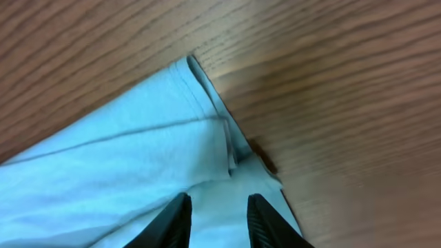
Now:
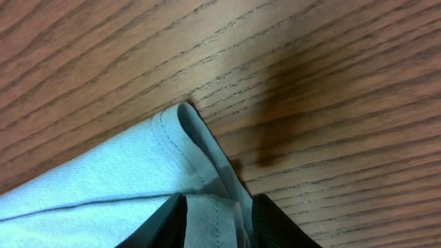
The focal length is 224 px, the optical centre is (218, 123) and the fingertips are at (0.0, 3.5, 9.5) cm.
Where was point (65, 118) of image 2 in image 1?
[103, 73]
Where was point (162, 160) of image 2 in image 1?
[177, 95]
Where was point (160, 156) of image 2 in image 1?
[175, 92]
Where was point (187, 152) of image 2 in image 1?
[193, 89]
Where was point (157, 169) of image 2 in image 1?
[172, 104]
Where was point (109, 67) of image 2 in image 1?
[136, 34]
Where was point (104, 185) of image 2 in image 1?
[133, 121]
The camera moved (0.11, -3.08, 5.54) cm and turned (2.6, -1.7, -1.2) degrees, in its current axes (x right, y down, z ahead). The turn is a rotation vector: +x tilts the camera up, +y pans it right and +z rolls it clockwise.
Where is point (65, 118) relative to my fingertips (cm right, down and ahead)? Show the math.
Same point in image 1: (103, 73)
Lens distortion: small
With the camera's turn undone = (103, 73) rotated by (-2.6, 1.7, 1.2) degrees = (113, 82)
Parallax in x = 113 − 65 = 48 px
Pixels from centre = 113 − 218 = -105 px
Depth = (focal length × move right − pixels from centre × move ahead) ÷ parallax = (224 × 0.11 − (-105) × 5.54) ÷ 48 = (24.64 − (-581.7)) ÷ 48 = 606.34 ÷ 48 = 12.6 cm
Right of the camera = (x − centre x) × depth ÷ focal length = (65 − 218) × 12.6 ÷ 224 = -8.6 cm
Down from the camera = (y − centre y) × depth ÷ focal length = (118 − 123) × 12.6 ÷ 224 = -0.3 cm
Offset = (right, down, depth) − fingertips = (-8.6, -0.3, 12.6) − (0.0, 3.5, 9.5) = (-8.6, -3.8, 3.1) cm
Between the fingers? no
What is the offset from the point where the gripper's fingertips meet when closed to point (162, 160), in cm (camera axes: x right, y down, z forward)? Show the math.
Same point in image 1: (177, 95)
Lens distortion: small
With the camera's turn undone = (177, 95) rotated by (-2.6, 1.7, 1.2) degrees = (184, 105)
Parallax in y = 105 − 160 = -55 px
Pixels from centre = 105 − 123 = -18 px
Depth = (focal length × move down − pixels from centre × move ahead) ÷ parallax = (224 × (-3.08) − (-18) × 5.54) ÷ (-55) = (-689.92 − (-99.72)) ÷ (-55) = -590.2 ÷ (-55) = 10.7 cm
Right of the camera = (x − centre x) × depth ÷ focal length = (162 − 218) × 10.7 ÷ 224 = -2.7 cm
Down from the camera = (y − centre y) × depth ÷ focal length = (160 − 123) × 10.7 ÷ 224 = 1.8 cm
Offset = (right, down, depth) − fingertips = (-2.7, 1.8, 10.7) − (0.0, 3.5, 9.5) = (-2.7, -1.7, 1.2) cm
Between the fingers? no
